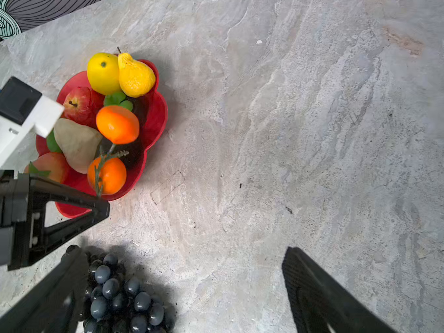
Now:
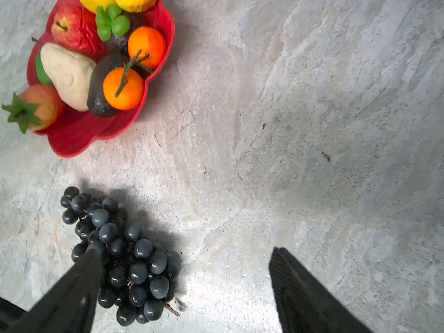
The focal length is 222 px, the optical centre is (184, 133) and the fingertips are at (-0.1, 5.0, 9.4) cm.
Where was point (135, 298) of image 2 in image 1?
out of view
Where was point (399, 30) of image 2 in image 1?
[329, 114]
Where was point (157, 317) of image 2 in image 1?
out of view
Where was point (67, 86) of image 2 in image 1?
[75, 154]
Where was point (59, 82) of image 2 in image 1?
[68, 151]
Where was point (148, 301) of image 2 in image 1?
out of view
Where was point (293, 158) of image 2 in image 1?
[265, 212]
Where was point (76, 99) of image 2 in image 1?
[82, 164]
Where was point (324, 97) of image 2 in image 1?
[284, 162]
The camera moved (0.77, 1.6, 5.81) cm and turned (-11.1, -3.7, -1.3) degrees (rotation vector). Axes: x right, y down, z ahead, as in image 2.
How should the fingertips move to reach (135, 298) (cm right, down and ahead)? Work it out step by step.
Match in image 1: out of view, so can't triangulate
Depth ≈ 20.0 cm
Right of the camera ≈ -4.4 cm
Down from the camera ≈ 14.0 cm
From the fingertips = (right, down, depth) - fingertips = (-4.4, 14.0, 20.0) - (-0.1, 5.0, 9.4) = (-4.3, 9.0, 10.6) cm
Between the fingers? no
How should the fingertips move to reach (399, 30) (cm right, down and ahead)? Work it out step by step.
Match in image 1: (329, 114)
Lens distortion: small
Corrected for the turn = (329, 114) rotated by (11.1, 3.7, 1.3) degrees = (357, 71)
Disparity in x = 357 - 399 = -42 px
Pixels from centre = 357 - 184 = 173 px
Depth = (focal length × move right - pixels from centre × move ahead) / disparity = (222 × 0.77 - 173 × 5.81) / (-42) = (170.94 - 1005.13) / (-42) = -834.19 / (-42) = 19.9 cm
Right of the camera ≈ 19.3 cm
Down from the camera ≈ -8.8 cm
From the fingertips = (right, down, depth) - fingertips = (19.3, -8.8, 19.9) - (-0.1, 5.0, 9.4) = (19.4, -13.8, 10.5) cm
Between the fingers? no
